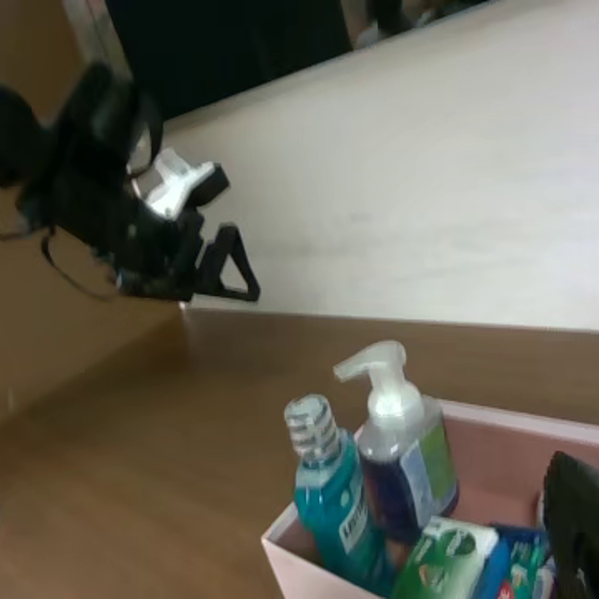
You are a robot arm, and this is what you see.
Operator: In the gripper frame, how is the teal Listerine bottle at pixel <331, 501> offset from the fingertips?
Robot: right by 6.0 cm, then down by 19.9 cm, then forward by 19.7 cm
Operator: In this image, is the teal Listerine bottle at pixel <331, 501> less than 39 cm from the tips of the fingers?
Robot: yes
